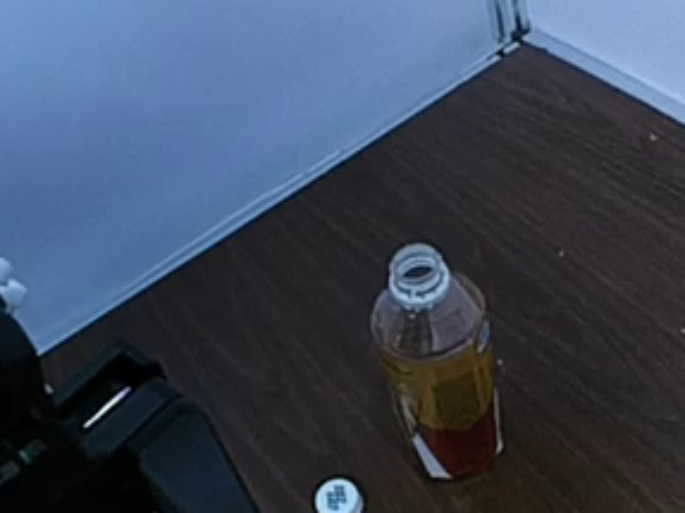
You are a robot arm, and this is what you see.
[request] From the camera, how far is the surface at (225, 473)?
[reply] 17.7 centimetres
[request] the surface at (91, 335) vs the surface at (189, 492), which is further away
[reply] The surface at (91, 335)
[request] Can you measure the surface at (225, 473) to the surface at (139, 32)?
[reply] 53.8 centimetres
[request] how far away is the surface at (139, 32) from the camera in this shot
[reply] 64.0 centimetres
[request] Which one is less deep in the scene, the surface at (70, 94) or the surface at (576, 15)?
[reply] The surface at (70, 94)
[request] How much distance separates the camera from the surface at (576, 335)?
[reply] 57.6 centimetres
[request] Measure the straight-line distance from the surface at (70, 94) to the surface at (576, 15).
[reply] 49.9 centimetres
